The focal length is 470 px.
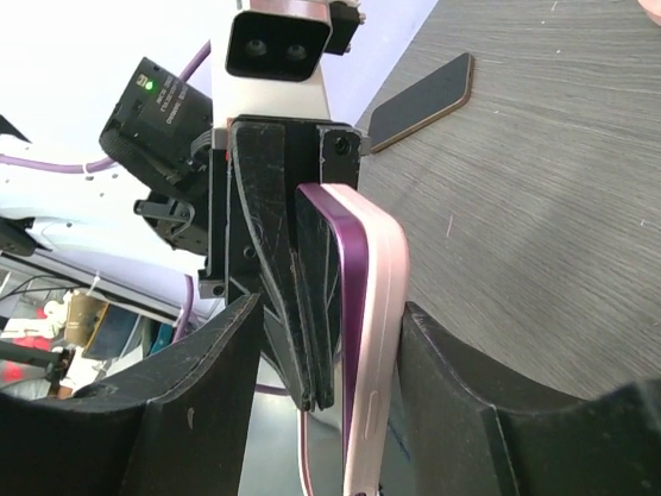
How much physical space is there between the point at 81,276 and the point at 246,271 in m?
0.590

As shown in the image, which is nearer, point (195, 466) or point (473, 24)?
point (195, 466)

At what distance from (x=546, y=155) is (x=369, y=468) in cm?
32.5

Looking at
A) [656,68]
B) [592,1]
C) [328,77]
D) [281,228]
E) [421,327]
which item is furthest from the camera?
[328,77]

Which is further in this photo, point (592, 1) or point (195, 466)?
point (592, 1)

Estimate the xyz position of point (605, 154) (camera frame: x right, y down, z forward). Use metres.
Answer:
(0.201, -0.068, 0.336)

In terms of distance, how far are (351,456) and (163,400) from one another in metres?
0.085

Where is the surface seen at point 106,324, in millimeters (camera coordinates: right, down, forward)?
(-377, 128, 780)

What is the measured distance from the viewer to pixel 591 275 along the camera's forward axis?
1.000 ft

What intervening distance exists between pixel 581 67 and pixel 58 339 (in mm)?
1307

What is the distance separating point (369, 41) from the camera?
0.708 metres

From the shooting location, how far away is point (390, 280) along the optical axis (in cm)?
12.3

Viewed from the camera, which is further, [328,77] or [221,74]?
[328,77]

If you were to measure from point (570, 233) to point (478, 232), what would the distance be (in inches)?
3.31

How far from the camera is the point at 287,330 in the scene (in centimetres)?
18.6

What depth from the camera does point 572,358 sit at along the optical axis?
291 mm

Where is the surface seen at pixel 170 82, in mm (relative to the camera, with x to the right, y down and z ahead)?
(-94, -97, 276)

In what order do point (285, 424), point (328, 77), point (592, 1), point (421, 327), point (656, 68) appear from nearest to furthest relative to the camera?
point (421, 327) → point (656, 68) → point (592, 1) → point (285, 424) → point (328, 77)

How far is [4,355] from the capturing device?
115.1 centimetres

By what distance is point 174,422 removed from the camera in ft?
0.226

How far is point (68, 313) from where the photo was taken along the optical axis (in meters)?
0.817

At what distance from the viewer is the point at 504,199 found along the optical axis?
39.6 cm

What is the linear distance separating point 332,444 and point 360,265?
0.353m
